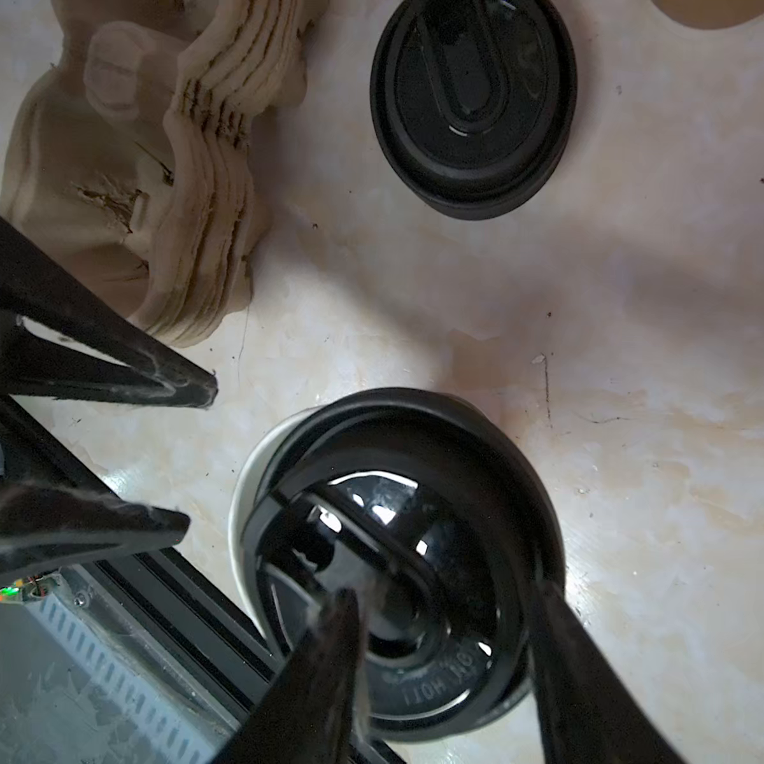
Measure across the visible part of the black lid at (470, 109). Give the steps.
Real size ~ 8.6 cm
Edge pixels: (372, 109), (573, 109)
Size in pixels = 573 - 372 = 201 px
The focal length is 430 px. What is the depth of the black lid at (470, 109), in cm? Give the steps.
Distance from the camera = focal length * real size / size in pixels = 430 * 8.6 / 201 = 18.4 cm
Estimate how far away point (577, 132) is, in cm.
20.1
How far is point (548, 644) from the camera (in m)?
0.079
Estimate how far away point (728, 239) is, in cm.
18.7
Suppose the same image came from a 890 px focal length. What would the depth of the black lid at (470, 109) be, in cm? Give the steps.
Distance from the camera = focal length * real size / size in pixels = 890 * 8.6 / 201 = 38.1 cm
